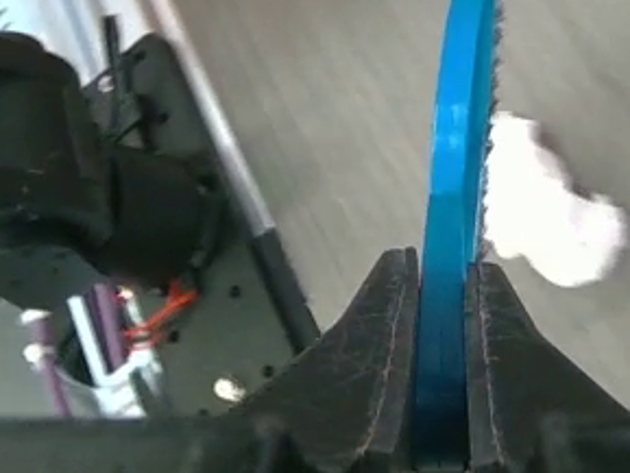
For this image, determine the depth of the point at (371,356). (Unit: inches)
3.8
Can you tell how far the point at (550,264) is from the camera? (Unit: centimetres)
31.3
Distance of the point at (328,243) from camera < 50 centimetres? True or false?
true
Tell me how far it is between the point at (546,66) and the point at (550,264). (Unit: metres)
0.082
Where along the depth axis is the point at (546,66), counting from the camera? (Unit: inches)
13.1
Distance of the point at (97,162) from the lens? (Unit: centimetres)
33.7
